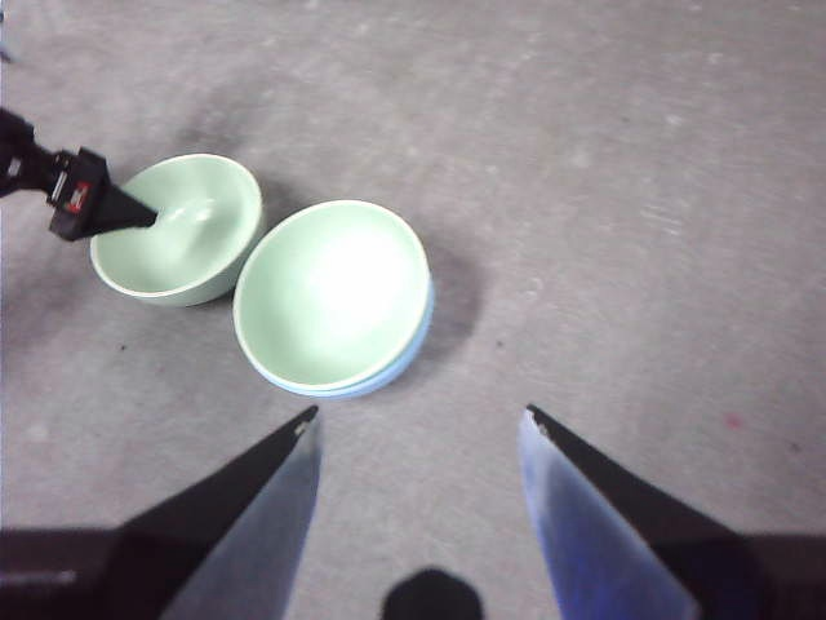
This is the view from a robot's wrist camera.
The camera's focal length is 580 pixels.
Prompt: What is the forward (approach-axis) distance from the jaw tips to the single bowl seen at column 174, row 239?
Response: 37.6 cm.

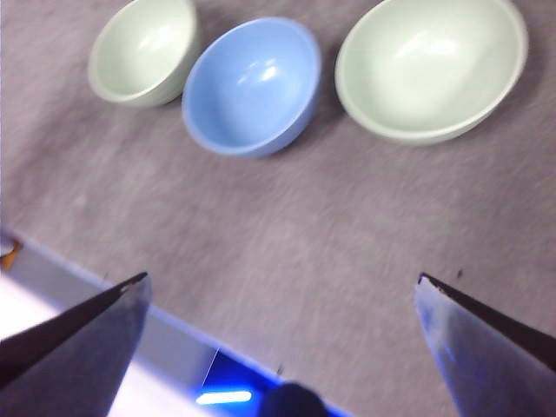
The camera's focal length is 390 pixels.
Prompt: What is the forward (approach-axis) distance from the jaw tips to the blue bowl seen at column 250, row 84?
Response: 32.1 cm.

